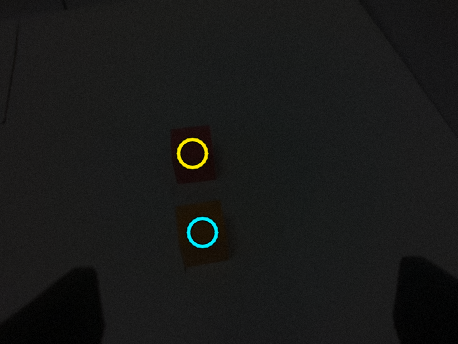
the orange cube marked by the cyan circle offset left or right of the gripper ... 26 mm left
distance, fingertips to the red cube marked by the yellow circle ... 288 mm
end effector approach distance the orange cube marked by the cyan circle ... 201 mm
